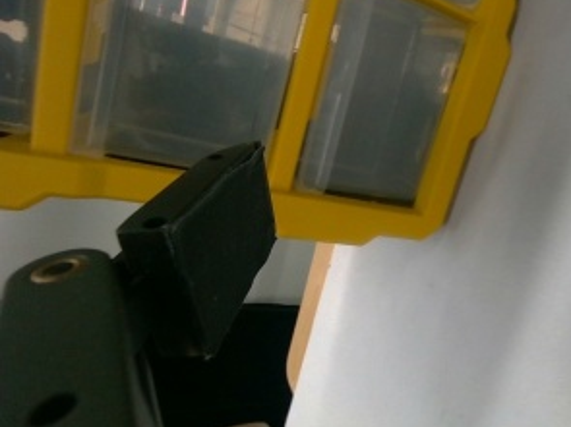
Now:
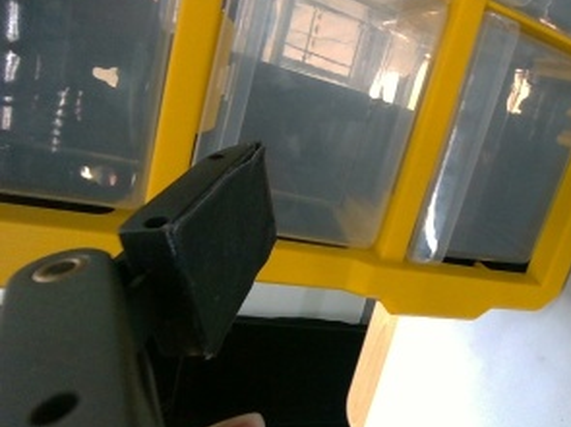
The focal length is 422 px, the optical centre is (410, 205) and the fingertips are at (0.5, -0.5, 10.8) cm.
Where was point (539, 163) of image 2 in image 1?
[415, 108]
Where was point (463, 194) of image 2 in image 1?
[339, 131]
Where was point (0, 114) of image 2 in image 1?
out of view
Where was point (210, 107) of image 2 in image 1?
[90, 38]
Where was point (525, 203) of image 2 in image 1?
[405, 144]
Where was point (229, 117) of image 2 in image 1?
[109, 50]
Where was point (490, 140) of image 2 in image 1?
[362, 86]
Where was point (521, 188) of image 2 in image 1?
[400, 130]
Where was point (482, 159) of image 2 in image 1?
[355, 102]
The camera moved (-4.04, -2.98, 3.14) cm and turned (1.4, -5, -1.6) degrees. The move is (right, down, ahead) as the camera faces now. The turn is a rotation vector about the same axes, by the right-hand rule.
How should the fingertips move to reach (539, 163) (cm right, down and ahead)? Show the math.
Same point in image 1: (415, 108)
Lens distortion: small
With the camera's turn undone = (415, 108) rotated by (-1.4, 5, 1.6) degrees = (454, 119)
Disparity in x = 454 - 539 = -85 px
Pixels from centre = 454 - 410 = 44 px
Depth = (focal length * move right - pixels from centre * move ahead) / disparity = (422 * (-4.04) - 44 * 3.14) / (-85) = (-1704.88 - 138.16) / (-85) = -1843.04 / (-85) = 21.7 cm
Right of the camera = (x - centre x) * depth / focal length = (539 - 410) * 21.7 / 422 = 6.6 cm
Down from the camera = (y - centre y) * depth / focal length = (163 - 205) * 21.7 / 422 = -2.2 cm
Offset = (right, down, depth) - fingertips = (6.6, -2.2, 21.7) - (0.5, -0.5, 10.8) = (6.1, -1.7, 10.9) cm
Is that point where the fingertips would close? no
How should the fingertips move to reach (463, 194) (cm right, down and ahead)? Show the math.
Same point in image 1: (339, 131)
Lens distortion: small
With the camera's turn undone = (339, 131) rotated by (-1.4, 5, 1.6) degrees = (379, 141)
Disparity in x = 379 - 463 = -84 px
Pixels from centre = 379 - 410 = -31 px
Depth = (focal length * move right - pixels from centre * move ahead) / disparity = (422 * (-4.04) - (-31) * 3.14) / (-84) = (-1704.88 - (-97.34)) / (-84) = -1607.54 / (-84) = 19.1 cm
Right of the camera = (x - centre x) * depth / focal length = (463 - 410) * 19.1 / 422 = 2.4 cm
Down from the camera = (y - centre y) * depth / focal length = (194 - 205) * 19.1 / 422 = -0.5 cm
Offset = (right, down, depth) - fingertips = (2.4, -0.5, 19.1) - (0.5, -0.5, 10.8) = (1.9, 0.0, 8.3) cm
Is that point where the fingertips would close? no
